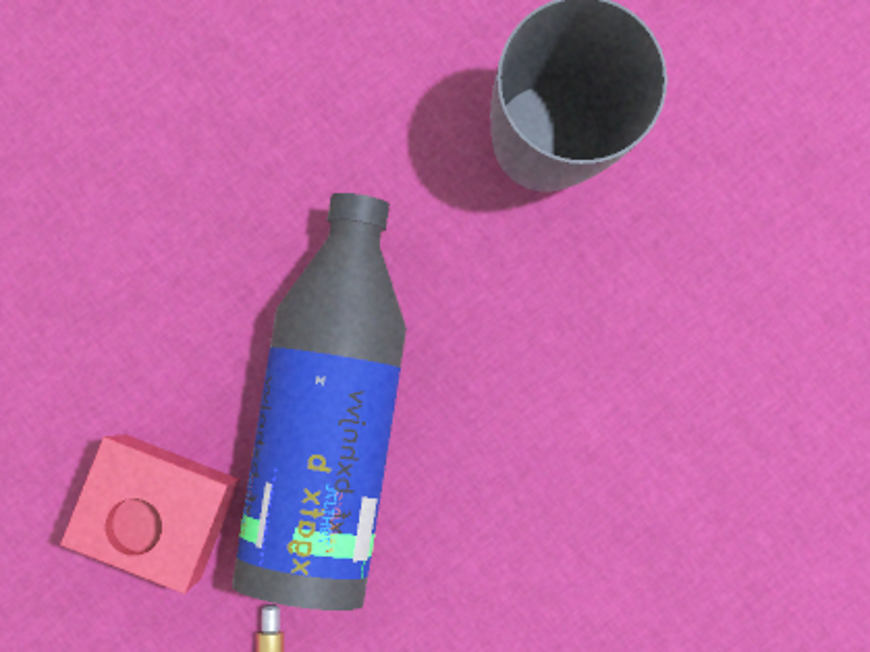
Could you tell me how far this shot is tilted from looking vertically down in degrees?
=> 5
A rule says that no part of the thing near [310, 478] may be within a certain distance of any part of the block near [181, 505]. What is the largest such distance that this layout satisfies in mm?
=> 8
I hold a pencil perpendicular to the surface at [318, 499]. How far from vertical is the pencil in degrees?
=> 7
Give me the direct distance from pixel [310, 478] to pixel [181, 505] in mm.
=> 67
